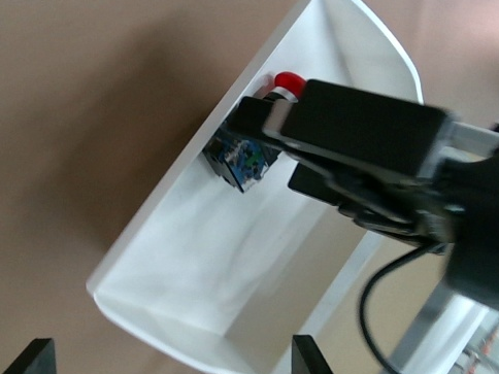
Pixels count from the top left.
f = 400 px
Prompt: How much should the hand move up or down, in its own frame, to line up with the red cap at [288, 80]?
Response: 13.0 cm up

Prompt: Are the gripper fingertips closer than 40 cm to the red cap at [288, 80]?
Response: yes

